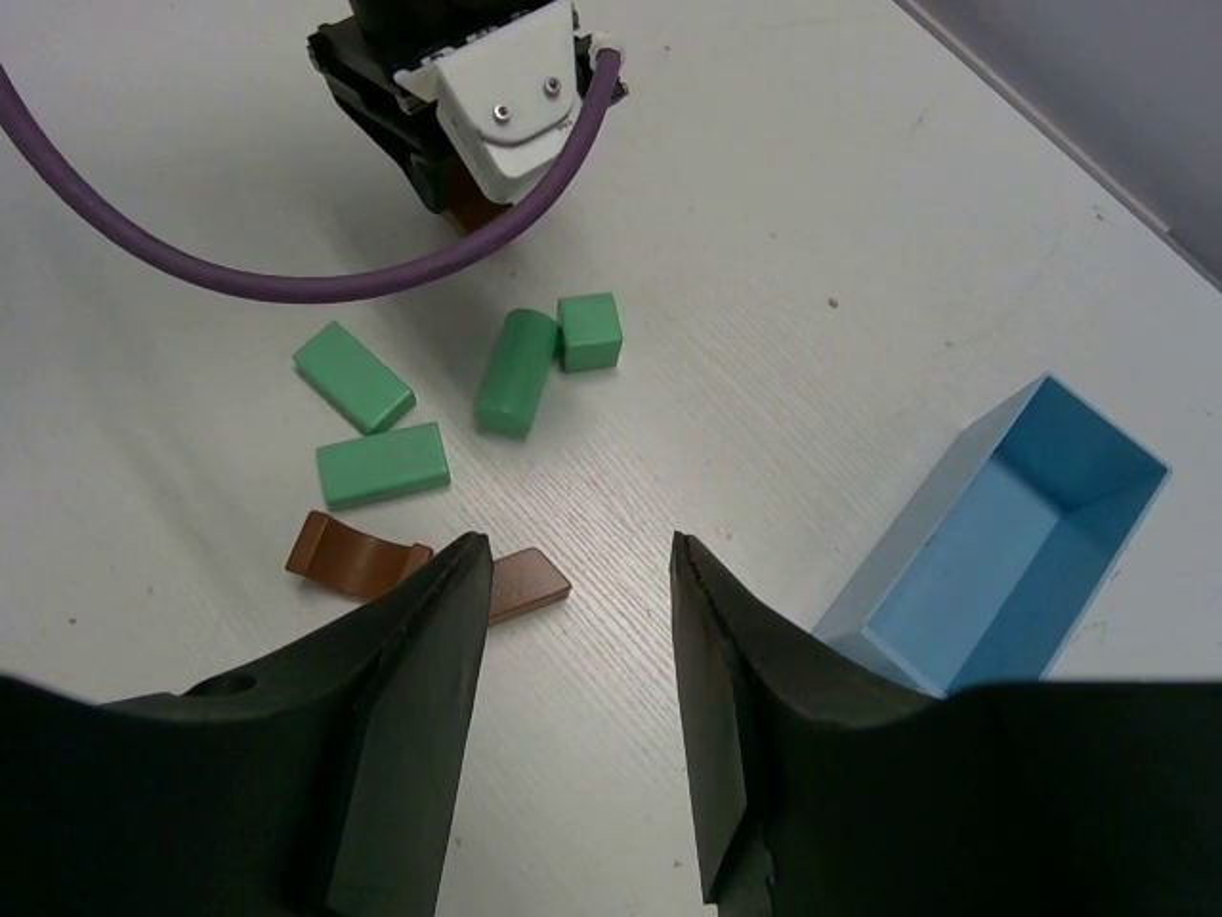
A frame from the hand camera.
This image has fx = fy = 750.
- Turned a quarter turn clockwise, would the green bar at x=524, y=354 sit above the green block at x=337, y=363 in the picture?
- no
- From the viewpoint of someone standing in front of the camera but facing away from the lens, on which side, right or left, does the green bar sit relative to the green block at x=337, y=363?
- right
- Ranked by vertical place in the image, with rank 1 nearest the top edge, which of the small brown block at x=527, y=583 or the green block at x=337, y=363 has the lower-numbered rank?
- the green block
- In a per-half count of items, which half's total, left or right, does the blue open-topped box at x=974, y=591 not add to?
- left
